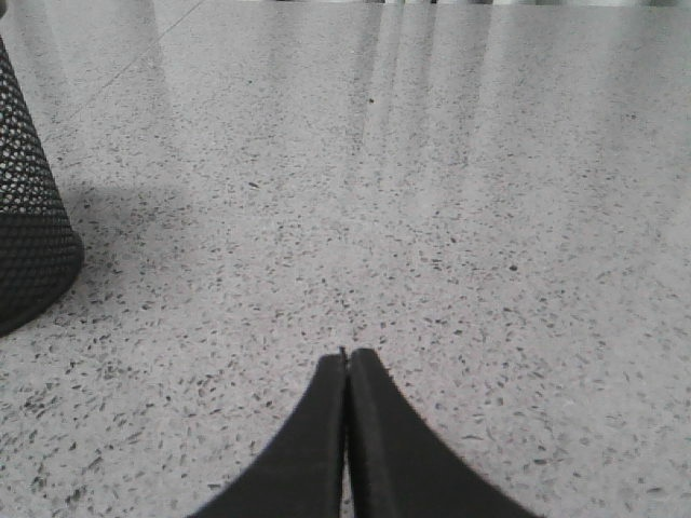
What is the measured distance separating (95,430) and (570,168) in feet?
0.80

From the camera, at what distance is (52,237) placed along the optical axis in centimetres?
19.3

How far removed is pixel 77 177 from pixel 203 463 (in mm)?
181

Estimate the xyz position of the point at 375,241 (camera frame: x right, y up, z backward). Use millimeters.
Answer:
(11, 3, -226)

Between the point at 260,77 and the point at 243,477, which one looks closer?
the point at 243,477

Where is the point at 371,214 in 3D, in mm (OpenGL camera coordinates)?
(10, 15, -242)

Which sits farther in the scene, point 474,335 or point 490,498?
point 474,335

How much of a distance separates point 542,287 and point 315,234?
0.311 feet

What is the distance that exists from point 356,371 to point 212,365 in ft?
0.28

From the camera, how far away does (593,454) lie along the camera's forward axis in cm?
14.8

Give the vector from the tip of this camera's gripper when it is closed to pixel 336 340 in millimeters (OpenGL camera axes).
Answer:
(-5, 0, -63)

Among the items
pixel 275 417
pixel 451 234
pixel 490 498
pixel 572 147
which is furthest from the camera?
pixel 572 147

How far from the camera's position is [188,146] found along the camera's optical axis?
29.4cm

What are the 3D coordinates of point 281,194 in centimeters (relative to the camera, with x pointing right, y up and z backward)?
(-3.3, 2.6, -25.5)

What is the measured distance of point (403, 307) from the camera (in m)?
0.19

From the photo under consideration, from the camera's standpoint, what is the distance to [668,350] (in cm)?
17.8

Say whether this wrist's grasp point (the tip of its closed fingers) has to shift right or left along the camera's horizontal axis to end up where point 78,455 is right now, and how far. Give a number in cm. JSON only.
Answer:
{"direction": "left", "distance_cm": 7.6}

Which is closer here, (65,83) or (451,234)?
(451,234)

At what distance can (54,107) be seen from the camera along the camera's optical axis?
0.33 m

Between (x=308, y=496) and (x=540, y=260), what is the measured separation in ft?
0.57

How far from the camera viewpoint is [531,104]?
343 mm

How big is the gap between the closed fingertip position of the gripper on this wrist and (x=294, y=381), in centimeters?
5.4

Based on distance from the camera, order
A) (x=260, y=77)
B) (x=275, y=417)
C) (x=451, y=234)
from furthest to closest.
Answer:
(x=260, y=77)
(x=451, y=234)
(x=275, y=417)

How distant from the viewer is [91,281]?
20.5 centimetres

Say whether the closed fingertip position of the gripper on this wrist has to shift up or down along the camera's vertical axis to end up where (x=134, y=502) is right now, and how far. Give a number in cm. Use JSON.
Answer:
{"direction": "down", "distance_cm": 3.4}

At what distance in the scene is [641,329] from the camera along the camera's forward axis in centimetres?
18.6

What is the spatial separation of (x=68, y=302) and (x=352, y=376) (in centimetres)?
14.1
